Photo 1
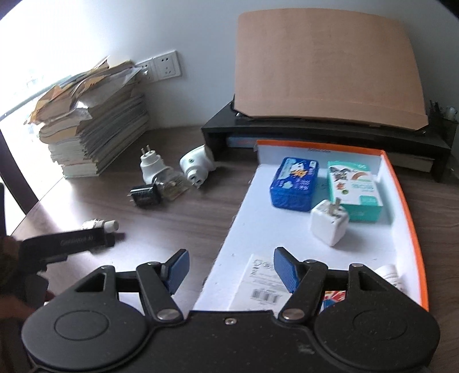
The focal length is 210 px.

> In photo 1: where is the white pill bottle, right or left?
right
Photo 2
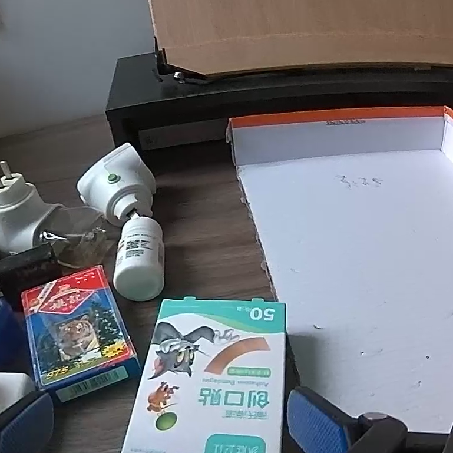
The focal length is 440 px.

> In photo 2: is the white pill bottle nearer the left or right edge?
left
